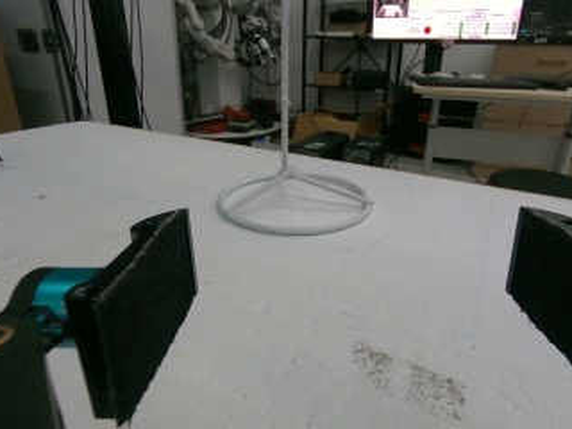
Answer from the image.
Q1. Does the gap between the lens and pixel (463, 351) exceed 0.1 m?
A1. Yes.

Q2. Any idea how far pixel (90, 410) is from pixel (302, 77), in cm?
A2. About 336.3 cm apart.

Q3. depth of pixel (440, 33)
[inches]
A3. Its depth is about 62.2 in.

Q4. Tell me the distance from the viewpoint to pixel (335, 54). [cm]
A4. Depth: 338.9 cm.

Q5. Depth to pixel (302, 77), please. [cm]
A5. It's 327.6 cm away.

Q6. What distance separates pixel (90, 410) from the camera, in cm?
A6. It's about 15.4 cm away.

